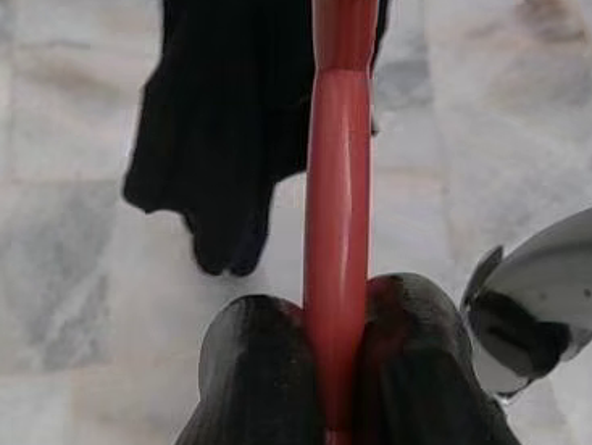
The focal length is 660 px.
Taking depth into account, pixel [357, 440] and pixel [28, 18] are 937 millimeters apart.
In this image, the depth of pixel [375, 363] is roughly 75 millimeters.
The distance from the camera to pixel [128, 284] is 807 millimeters.
